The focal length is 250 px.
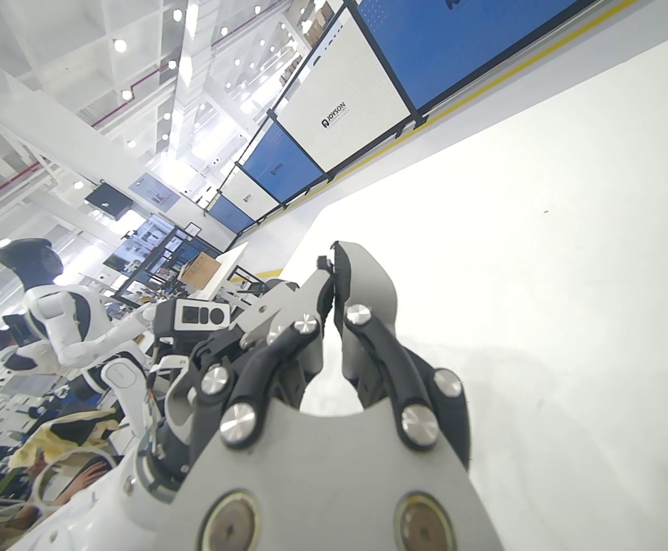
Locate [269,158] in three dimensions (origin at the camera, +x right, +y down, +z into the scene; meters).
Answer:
(-0.872, -1.346, 3.011)

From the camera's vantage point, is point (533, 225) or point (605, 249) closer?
point (605, 249)

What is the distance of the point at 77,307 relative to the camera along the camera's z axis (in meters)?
1.210

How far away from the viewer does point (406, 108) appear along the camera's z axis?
206.6 cm

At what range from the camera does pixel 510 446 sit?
155 mm

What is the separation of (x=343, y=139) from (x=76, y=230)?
16.335 feet

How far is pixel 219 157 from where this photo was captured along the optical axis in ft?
16.851

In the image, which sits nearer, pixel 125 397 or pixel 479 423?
pixel 479 423

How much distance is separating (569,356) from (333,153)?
9.188 feet

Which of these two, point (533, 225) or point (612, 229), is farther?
point (533, 225)

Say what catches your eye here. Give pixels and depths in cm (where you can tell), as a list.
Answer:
- zip tie [323, 261]
- tabletop [521, 218]: 24.8 cm

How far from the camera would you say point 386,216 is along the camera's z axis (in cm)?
43.7

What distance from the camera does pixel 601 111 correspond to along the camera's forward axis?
0.253m

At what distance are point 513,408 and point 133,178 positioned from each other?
5676 millimetres

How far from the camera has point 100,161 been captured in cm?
387.6

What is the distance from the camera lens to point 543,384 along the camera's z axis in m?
0.163

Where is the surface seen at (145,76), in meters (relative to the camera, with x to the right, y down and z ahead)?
(-3.484, -3.373, 4.207)

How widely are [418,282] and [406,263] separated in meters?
0.042
